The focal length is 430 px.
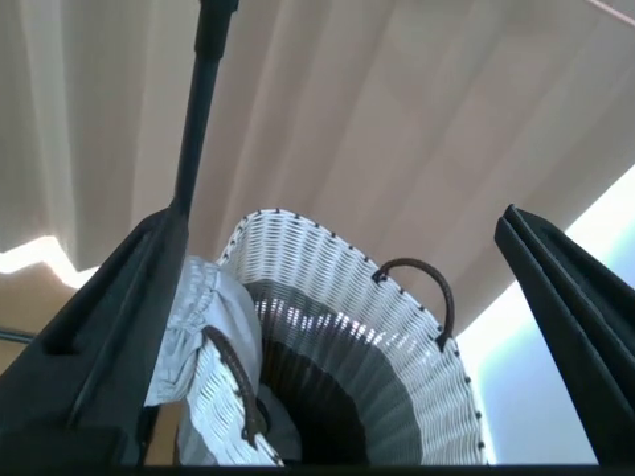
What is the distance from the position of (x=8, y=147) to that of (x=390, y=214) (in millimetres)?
756

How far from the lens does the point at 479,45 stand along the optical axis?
2.328ft

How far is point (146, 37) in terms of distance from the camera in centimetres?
64.1

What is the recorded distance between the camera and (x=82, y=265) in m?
0.971

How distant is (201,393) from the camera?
0.467 metres

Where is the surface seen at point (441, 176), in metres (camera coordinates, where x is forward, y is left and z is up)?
(0.910, -0.259, 0.129)

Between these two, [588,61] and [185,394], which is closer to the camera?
[185,394]

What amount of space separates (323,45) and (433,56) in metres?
0.184

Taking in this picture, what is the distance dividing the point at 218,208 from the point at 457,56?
0.544 meters

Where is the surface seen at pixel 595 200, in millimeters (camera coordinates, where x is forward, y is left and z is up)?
(842, -543, 74)

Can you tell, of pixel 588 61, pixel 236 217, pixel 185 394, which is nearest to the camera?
pixel 185 394

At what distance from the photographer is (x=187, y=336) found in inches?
17.85

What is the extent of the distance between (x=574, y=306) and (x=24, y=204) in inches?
39.08

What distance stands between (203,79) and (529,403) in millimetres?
889

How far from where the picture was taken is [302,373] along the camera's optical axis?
90.2 centimetres

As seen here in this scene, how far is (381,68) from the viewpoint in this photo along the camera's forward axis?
2.380ft

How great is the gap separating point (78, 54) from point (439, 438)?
79.9 cm

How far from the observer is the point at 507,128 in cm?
83.6

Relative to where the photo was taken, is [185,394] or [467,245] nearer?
[185,394]

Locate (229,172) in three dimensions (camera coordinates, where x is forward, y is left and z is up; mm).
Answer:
(858, 174, 130)

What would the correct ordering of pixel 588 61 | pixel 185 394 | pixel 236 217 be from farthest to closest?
pixel 236 217 > pixel 588 61 > pixel 185 394

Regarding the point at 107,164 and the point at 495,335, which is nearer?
the point at 107,164

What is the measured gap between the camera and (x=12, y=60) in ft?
2.146
